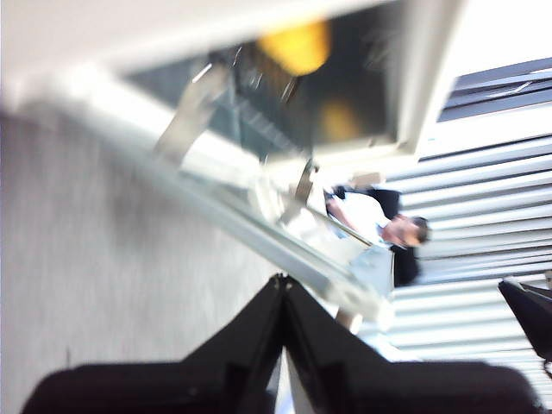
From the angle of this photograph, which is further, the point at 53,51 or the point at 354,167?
the point at 354,167

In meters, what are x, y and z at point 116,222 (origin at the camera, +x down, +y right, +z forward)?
(0.009, -0.108, 0.254)

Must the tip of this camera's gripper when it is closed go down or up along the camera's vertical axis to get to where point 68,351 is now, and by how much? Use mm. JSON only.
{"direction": "down", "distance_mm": 46}

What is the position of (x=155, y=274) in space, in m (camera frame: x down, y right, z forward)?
(0.049, -0.092, 0.286)

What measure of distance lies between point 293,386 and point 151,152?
13.4 centimetres

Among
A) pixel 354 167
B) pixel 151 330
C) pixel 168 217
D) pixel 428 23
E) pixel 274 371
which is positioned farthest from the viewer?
pixel 354 167

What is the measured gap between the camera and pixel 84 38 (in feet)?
0.443

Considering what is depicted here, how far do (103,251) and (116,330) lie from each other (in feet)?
0.162

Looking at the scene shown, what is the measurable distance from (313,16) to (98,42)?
7.4cm

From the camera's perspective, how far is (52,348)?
0.650 ft

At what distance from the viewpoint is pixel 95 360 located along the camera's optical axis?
0.222 metres

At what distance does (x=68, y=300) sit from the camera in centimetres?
21.2

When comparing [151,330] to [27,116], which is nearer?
[27,116]

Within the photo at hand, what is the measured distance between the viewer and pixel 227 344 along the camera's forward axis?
0.085 meters

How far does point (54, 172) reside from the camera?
0.704ft

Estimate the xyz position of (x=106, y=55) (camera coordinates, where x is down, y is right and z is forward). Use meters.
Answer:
(-0.053, -0.061, 0.137)

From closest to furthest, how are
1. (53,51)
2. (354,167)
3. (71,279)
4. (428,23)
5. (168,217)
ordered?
(53,51), (428,23), (71,279), (168,217), (354,167)

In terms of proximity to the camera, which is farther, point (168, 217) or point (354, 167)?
point (354, 167)

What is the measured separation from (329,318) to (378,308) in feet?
0.134

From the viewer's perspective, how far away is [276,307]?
0.104 m

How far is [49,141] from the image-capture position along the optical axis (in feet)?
0.702

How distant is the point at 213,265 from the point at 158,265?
8.8 centimetres

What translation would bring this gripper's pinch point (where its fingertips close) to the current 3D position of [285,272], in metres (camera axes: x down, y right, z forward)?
(-0.006, 0.000, 0.020)

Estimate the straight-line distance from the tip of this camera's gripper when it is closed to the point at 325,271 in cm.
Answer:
2.8

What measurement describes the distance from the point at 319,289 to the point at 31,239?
15.1 cm

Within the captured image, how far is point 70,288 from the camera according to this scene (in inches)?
8.42

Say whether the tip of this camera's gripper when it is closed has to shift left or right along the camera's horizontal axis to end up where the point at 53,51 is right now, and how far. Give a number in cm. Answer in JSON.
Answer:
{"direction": "left", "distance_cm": 8.2}
